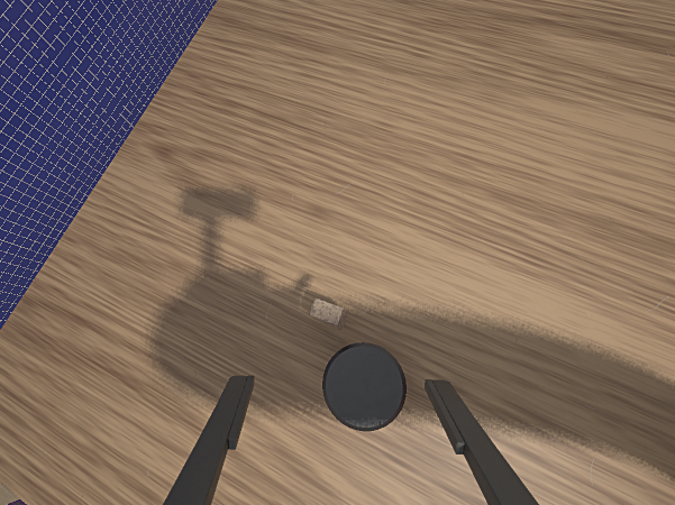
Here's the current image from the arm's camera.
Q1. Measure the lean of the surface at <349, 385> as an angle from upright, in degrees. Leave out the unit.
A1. 90

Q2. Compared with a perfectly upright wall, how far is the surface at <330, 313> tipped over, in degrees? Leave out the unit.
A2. 90

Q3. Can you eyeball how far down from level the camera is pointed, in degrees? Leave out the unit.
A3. 73

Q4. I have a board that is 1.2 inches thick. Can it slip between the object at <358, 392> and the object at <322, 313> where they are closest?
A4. nope

